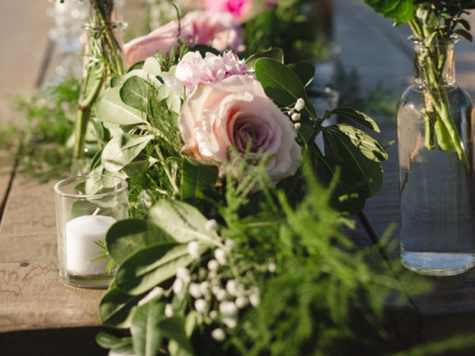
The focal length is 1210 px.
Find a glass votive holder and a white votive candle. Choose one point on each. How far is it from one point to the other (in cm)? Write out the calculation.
Glass votive holder: pixel (87, 228), depth ≈ 78.0 cm
White votive candle: pixel (86, 244), depth ≈ 77.9 cm
Difference in the image plane ≈ 1.0 cm
Depth difference = 78.0 − 77.9 = 0.1 cm
Straight-line distance = √(difference in the image plane² + depth difference²) = √(1.0² + 0.1²) = 1.0 cm
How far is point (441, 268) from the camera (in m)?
0.774
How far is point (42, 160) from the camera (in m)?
1.005
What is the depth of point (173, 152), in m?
0.783
